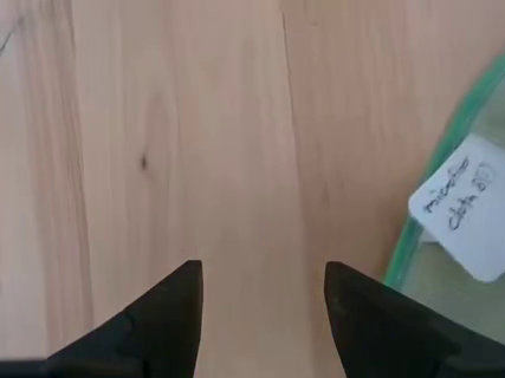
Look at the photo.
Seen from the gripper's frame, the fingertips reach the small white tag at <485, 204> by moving 72 mm right, 13 mm up and 24 mm forward.
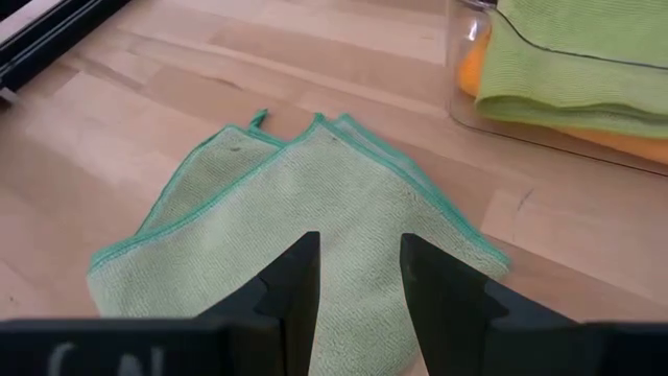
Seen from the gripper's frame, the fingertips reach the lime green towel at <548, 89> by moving 132 mm right, 38 mm up and 138 mm forward.
